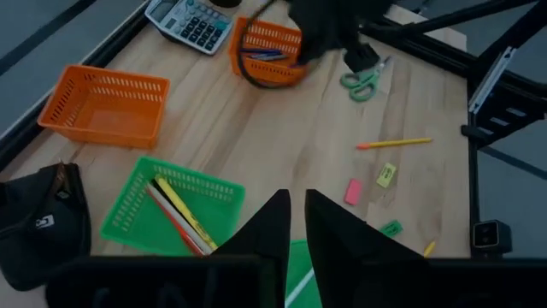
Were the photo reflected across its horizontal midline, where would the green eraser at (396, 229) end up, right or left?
Right.
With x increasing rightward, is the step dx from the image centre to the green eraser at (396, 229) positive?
Yes.
